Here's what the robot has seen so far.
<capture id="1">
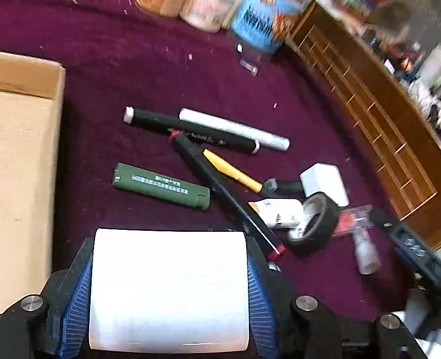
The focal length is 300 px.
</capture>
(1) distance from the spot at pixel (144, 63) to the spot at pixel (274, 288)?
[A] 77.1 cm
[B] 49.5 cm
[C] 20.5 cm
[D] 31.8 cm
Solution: D
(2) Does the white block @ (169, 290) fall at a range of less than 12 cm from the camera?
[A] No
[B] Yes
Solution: B
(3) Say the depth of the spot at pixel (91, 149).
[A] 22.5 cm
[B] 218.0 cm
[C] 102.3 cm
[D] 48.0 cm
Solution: A
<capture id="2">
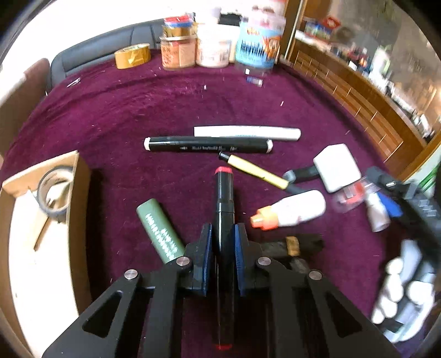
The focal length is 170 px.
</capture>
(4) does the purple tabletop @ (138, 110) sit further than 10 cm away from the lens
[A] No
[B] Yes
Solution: B
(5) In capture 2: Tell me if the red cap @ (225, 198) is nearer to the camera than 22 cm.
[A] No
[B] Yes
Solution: B
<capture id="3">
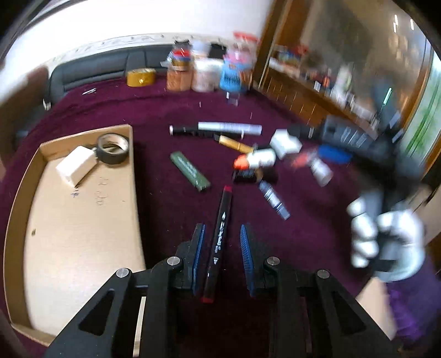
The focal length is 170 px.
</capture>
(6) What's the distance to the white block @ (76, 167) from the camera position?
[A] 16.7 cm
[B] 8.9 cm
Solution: A
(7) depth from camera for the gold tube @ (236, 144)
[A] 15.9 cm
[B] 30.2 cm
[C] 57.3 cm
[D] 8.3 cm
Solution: B
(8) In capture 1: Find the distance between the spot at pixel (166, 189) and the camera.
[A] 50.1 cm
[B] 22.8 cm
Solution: B
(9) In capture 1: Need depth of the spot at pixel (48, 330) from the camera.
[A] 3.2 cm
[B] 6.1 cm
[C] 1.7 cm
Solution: B
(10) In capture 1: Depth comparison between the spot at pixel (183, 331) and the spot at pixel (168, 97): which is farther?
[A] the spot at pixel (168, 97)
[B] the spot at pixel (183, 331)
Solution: A
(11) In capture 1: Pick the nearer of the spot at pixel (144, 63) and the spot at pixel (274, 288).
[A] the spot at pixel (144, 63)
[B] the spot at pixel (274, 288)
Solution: B
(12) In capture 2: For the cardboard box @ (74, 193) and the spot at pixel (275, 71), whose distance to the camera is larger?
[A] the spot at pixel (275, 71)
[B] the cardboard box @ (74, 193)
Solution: A
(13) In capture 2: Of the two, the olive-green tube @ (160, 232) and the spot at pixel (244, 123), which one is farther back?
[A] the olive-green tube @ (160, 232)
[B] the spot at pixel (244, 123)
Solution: B
